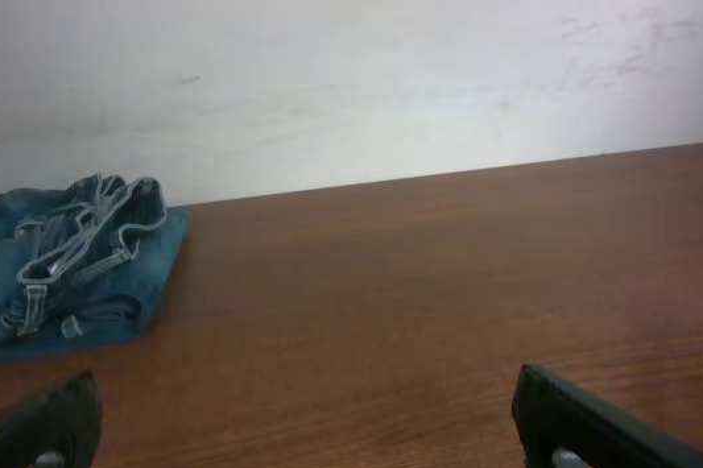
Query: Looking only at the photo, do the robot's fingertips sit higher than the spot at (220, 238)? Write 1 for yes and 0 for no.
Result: 0
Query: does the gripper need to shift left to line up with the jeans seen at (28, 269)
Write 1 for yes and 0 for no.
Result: 1
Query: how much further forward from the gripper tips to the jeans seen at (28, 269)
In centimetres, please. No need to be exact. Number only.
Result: 21
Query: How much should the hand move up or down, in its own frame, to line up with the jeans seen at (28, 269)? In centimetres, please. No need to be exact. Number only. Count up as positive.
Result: -9
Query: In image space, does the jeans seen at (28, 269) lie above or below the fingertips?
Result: above
